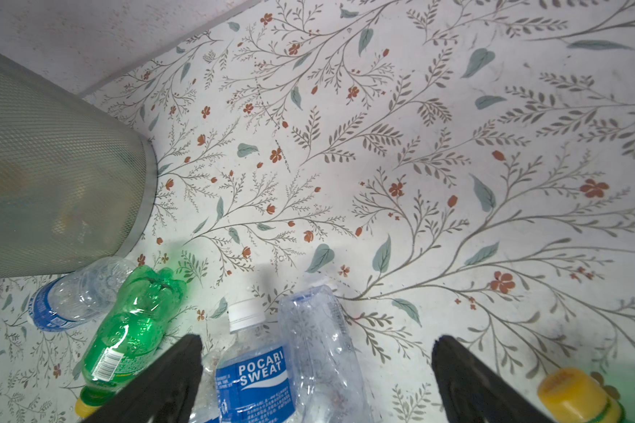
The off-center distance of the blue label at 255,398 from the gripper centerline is 48 mm left.
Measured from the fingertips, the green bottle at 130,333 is 269 mm away.
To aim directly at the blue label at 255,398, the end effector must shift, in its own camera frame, down.
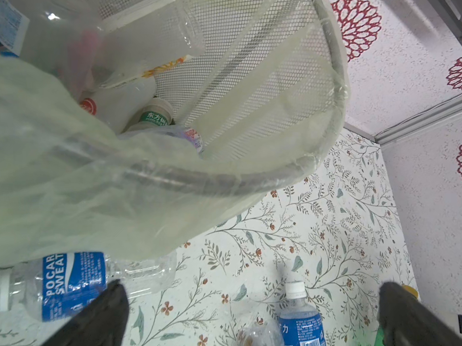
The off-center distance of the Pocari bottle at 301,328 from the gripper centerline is 56 mm right.
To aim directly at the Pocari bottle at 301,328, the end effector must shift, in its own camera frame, down.
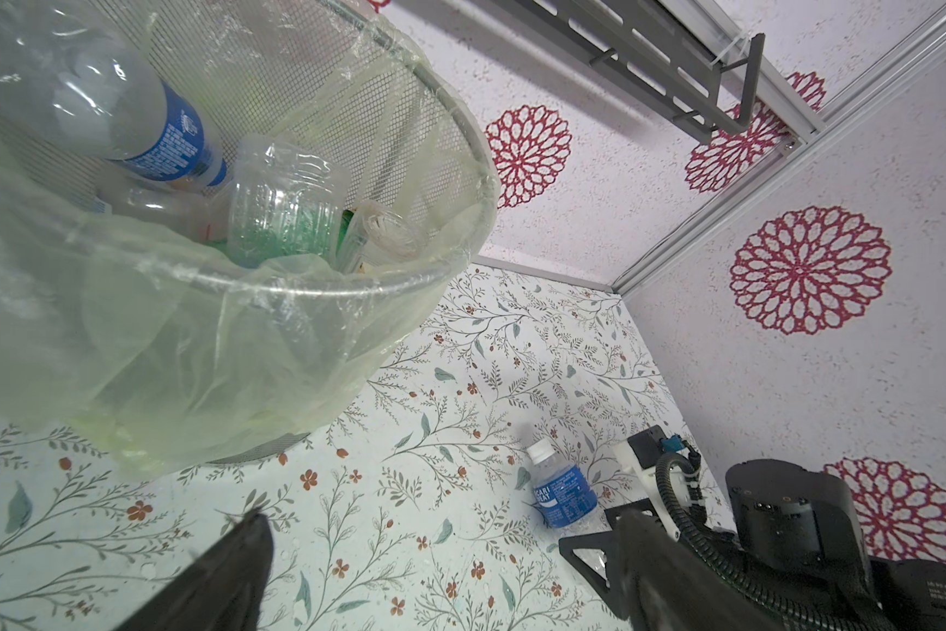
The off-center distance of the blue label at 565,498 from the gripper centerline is 125 mm right.
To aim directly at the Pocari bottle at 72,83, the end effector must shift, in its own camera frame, up.
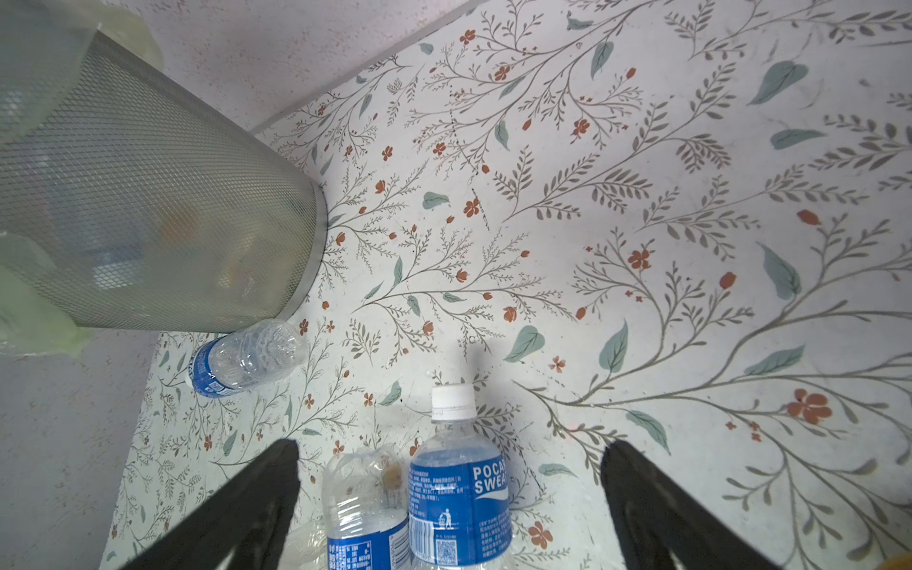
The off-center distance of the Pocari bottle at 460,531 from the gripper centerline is 4 mm right.
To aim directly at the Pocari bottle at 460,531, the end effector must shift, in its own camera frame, down.
